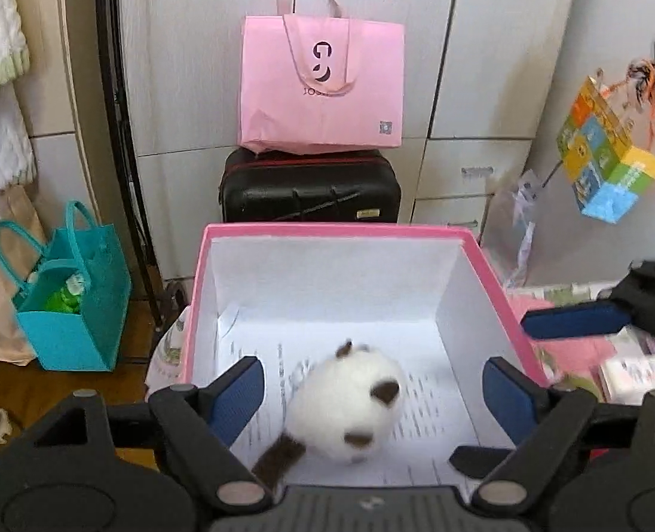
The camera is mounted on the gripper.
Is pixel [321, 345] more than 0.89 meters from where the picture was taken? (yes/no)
no
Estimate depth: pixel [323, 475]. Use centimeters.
The depth is 28.6 centimeters.
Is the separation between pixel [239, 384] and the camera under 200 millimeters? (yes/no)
yes
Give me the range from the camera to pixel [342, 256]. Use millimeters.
341 millimeters or so.
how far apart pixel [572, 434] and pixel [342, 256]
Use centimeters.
It comes to 27.5 centimeters.
